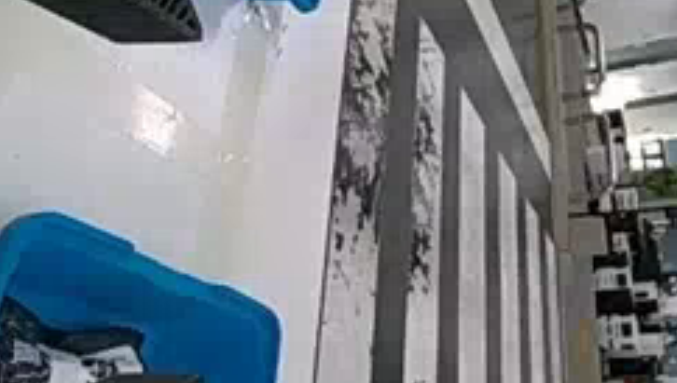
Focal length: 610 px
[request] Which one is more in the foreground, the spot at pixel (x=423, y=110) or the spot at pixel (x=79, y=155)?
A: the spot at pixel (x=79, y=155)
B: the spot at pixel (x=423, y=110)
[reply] A
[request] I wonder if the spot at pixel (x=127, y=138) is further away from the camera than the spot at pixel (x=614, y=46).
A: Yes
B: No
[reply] B
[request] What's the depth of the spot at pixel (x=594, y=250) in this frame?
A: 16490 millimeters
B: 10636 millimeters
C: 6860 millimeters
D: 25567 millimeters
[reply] C
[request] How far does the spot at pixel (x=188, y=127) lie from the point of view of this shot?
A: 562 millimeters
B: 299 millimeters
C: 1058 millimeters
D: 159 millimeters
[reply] A
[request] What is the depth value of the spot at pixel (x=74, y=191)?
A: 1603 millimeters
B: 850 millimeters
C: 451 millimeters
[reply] C
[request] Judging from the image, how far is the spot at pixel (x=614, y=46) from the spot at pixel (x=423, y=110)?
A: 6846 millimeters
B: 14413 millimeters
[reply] A
